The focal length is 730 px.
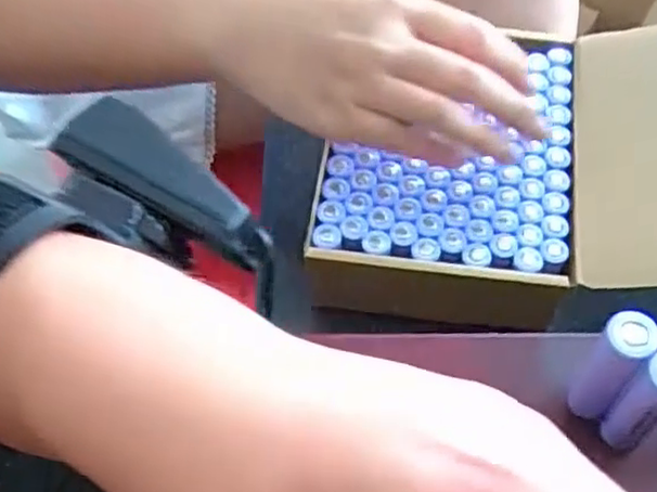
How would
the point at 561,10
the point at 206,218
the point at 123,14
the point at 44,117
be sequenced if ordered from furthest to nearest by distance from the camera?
1. the point at 561,10
2. the point at 44,117
3. the point at 123,14
4. the point at 206,218

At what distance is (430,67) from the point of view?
0.32 metres

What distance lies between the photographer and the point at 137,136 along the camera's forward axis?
9.71 inches

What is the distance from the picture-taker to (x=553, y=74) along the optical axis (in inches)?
16.17

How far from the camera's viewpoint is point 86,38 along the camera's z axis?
39.7 cm

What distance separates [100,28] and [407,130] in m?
0.16

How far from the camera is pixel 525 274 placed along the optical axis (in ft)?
1.11

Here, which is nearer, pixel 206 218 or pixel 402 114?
pixel 206 218

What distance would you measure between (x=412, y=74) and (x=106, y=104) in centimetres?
13.0

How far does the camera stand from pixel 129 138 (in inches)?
9.67

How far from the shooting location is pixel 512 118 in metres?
0.34

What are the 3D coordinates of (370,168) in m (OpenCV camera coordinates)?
(0.023, -0.039, 0.380)

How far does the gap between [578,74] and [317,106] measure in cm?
16.3

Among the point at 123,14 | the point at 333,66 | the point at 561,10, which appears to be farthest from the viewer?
the point at 561,10

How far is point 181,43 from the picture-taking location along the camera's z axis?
14.50 inches

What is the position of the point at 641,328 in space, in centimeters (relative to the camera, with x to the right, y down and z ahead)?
(8.5, 2.2, 18.9)

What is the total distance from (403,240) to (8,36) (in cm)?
23.5

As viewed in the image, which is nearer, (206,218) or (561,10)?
(206,218)

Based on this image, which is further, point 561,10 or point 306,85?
point 561,10

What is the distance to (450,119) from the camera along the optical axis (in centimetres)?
33.4

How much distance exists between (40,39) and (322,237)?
182 millimetres

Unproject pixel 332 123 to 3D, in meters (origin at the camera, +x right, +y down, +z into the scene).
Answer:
(0.003, -0.056, 0.348)

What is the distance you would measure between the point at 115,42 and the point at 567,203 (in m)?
0.24
